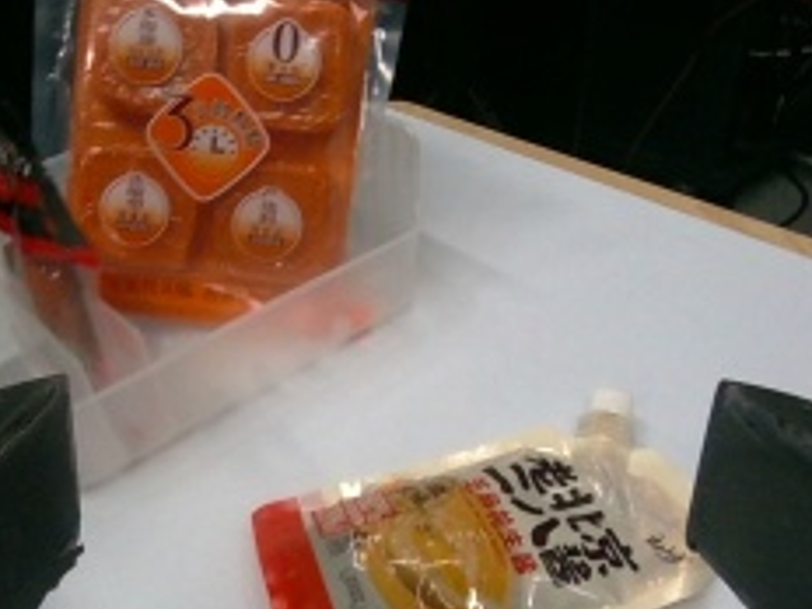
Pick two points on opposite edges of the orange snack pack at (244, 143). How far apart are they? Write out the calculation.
Physical size: about 15.0 cm
Opposite edges: (64, 143), (358, 143)
Size in the image = 358 - 64 = 294 px
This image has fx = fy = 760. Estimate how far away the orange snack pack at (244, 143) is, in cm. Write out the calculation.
Depth = focal length * physical size / size in the image = 760 * 15.0 / 294 = 38.8 cm
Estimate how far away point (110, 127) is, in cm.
38.3
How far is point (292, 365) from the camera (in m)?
0.372
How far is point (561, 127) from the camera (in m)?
1.540
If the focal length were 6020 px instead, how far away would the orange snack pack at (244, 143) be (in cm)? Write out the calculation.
Depth = focal length * physical size / size in the image = 6020 * 15.0 / 294 = 307.1 cm
